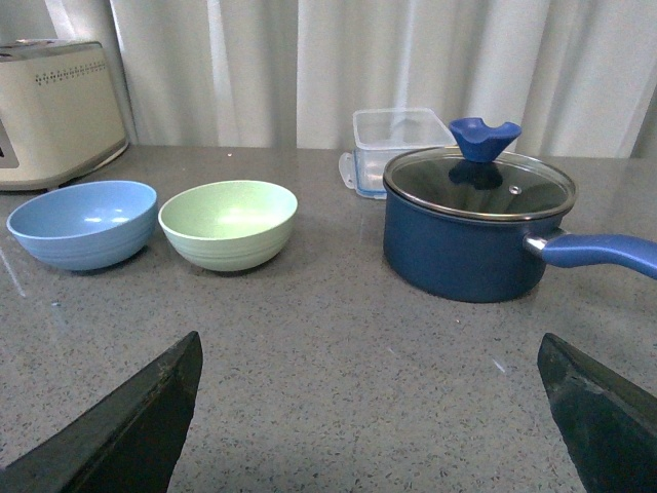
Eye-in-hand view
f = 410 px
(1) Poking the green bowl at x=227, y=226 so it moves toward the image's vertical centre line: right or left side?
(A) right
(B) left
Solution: (B) left
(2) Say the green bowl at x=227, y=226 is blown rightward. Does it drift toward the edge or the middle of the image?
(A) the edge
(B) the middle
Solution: (B) the middle
